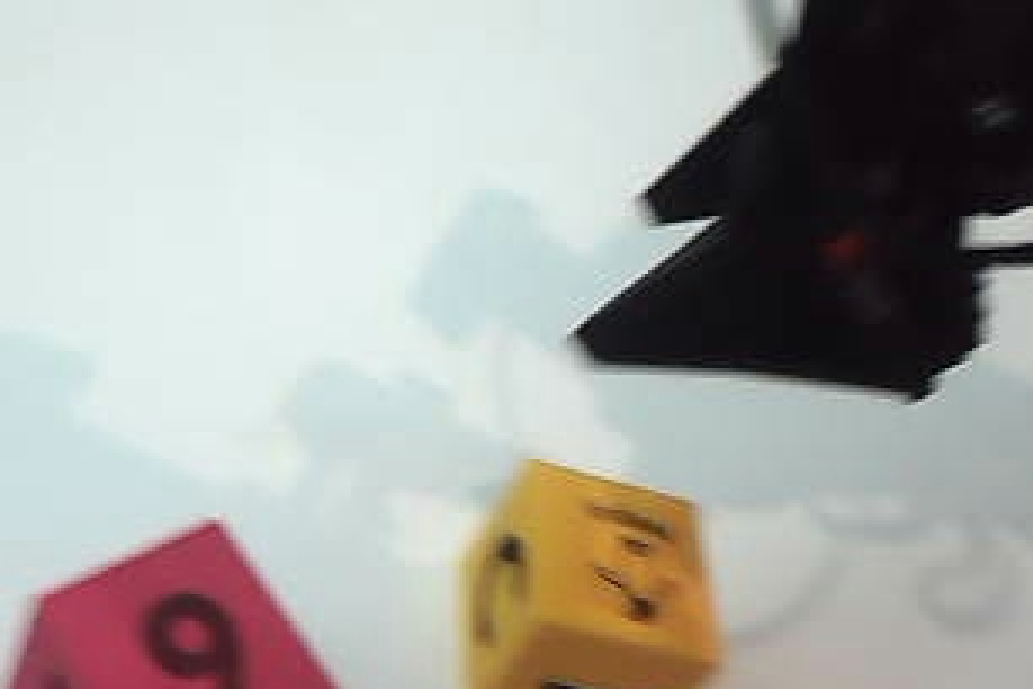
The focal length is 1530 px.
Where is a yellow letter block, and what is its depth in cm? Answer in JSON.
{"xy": [589, 596], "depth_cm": 38.4}
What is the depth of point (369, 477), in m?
0.451
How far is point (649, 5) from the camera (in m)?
0.708
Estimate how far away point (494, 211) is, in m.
0.561
